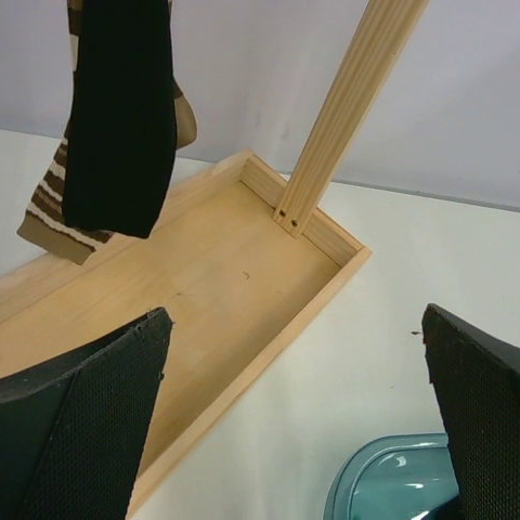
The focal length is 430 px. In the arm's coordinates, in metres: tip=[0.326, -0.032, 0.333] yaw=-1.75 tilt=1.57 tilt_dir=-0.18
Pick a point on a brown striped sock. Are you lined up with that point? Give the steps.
Brown striped sock: pixel (42, 228)
Going straight down, the gripper lands at: (182, 494)
Offset right in the image ≈ -0.171 m
Offset up in the image ≈ 0.193 m
Image right, in the arm's axes = (cos(yaw), sin(yaw)) = (cos(-1.75), sin(-1.75)) = (-0.178, -0.984)
Image up, in the arm's axes = (-sin(yaw), cos(yaw)) = (0.984, -0.178)
Move = offset right · image right + offset up · image up = -0.171 · (-0.178, -0.984) + 0.193 · (0.984, -0.178) = (0.220, 0.134) m
Target = tip + move = (0.326, -0.032) + (0.220, 0.134) = (0.546, 0.102) m
Length of the move = √(0.220² + 0.134²) = 0.258 m
Lined up (within 0.02 m)? 0.258 ≥ 0.02, so no
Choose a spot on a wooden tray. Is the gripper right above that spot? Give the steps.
Wooden tray: pixel (244, 259)
Going straight down, the gripper lands at: (182, 494)
Offset right in the image ≈ 0.033 m
Offset up in the image ≈ 0.275 m
Image right, in the arm's axes = (cos(yaw), sin(yaw)) = (cos(-1.75), sin(-1.75)) = (-0.178, -0.984)
Image up, in the arm's axes = (-sin(yaw), cos(yaw)) = (0.984, -0.178)
Move = offset right · image right + offset up · image up = 0.033 · (-0.178, -0.984) + 0.275 · (0.984, -0.178) = (0.265, -0.081) m
Target = tip + move = (0.326, -0.032) + (0.265, -0.081) = (0.591, -0.113) m
Length of the move = √(0.265² + (-0.081)²) = 0.277 m
Lined up (within 0.02 m)? 0.277 ≥ 0.02, so no
